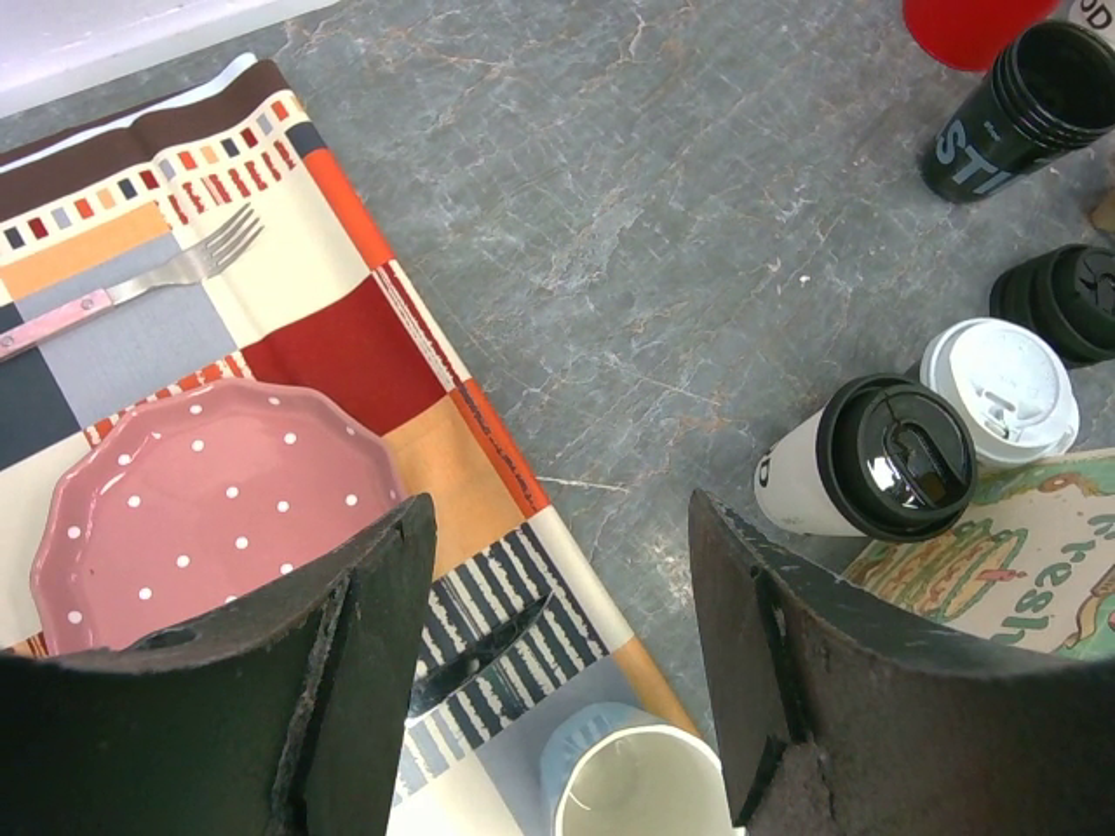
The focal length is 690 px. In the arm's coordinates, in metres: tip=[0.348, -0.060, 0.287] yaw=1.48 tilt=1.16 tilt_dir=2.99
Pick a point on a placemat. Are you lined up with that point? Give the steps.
Placemat: at (364, 340)
Where the gripper would land if lowered straight down: (507, 576)
Gap right in the picture ≈ -0.093 m
Gap up in the picture ≈ 0.145 m
Picture right, in the arm's axes = (cos(yaw), sin(yaw)) = (cos(1.48), sin(1.48)) = (0.091, 0.996)
Picture up, in the arm's axes = (-sin(yaw), cos(yaw)) = (-0.996, 0.091)
Move = gap right × picture right + gap up × picture up = -0.093 × (0.091, 0.996) + 0.145 × (-0.996, 0.091) = (-0.153, -0.079) m
New position = tip + move = (0.348, -0.060) + (-0.153, -0.079) = (0.195, -0.139) m
Distance to move = √((-0.153)² + (-0.079)²) = 0.172 m
Lined up (within 0.02 m)? 0.172 ≥ 0.02, so no
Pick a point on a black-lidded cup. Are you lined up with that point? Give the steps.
Black-lidded cup: at (889, 455)
Where the gripper would land if lowered straight down: (507, 576)
Gap right in the picture ≈ 0.183 m
Gap up in the picture ≈ 0.053 m
Picture right, in the arm's axes = (cos(yaw), sin(yaw)) = (cos(1.48), sin(1.48)) = (0.091, 0.996)
Picture up, in the arm's axes = (-sin(yaw), cos(yaw)) = (-0.996, 0.091)
Move = gap right × picture right + gap up × picture up = 0.183 × (0.091, 0.996) + 0.053 × (-0.996, 0.091) = (-0.036, 0.187) m
New position = tip + move = (0.348, -0.060) + (-0.036, 0.187) = (0.312, 0.127) m
Distance to move = √((-0.036)² + 0.187²) = 0.190 m
Lined up (within 0.02 m)? 0.190 ≥ 0.02, so no
